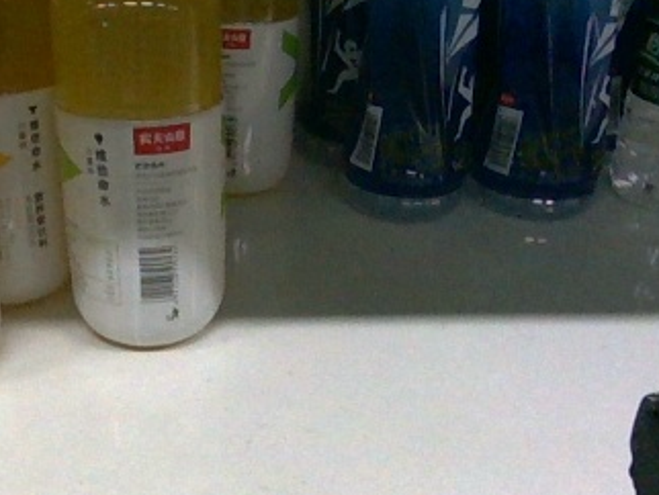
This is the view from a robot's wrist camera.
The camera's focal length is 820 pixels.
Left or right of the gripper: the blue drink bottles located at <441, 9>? Pretty sure it's right.
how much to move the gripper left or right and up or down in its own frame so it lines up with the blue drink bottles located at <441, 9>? In gripper coordinates, pointing the fingers straight at the blue drink bottles located at <441, 9> calls for a shift of 10 cm to the right and 3 cm down.
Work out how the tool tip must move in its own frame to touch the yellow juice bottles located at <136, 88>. Move the gripper 4 cm to the left, 3 cm down and 21 cm forward.
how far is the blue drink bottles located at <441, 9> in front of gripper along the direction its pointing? 33 cm.
